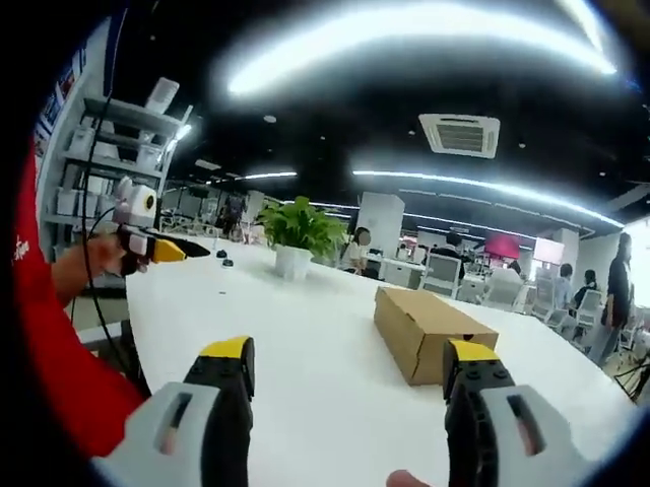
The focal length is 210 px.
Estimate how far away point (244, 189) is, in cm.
522.3
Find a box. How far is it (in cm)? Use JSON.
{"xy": [413, 320], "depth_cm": 31.4}
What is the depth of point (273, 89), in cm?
204.8
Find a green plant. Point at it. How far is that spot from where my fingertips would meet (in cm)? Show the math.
Where the fingertips would meet: pixel (359, 334), depth ≈ 12.8 cm
Green plant: pixel (295, 223), depth ≈ 78.4 cm
Forward = object depth − fingertip depth = 78.4 − 12.8 = 65.6 cm
Right of the fingertips ≈ -18.5 cm
Down from the fingertips ≈ -14.4 cm
Total distance = √(forward² + right² + down²) = √(65.6² + (-18.5)² + (-14.4)²) = 69.7 cm
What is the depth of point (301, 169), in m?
4.790
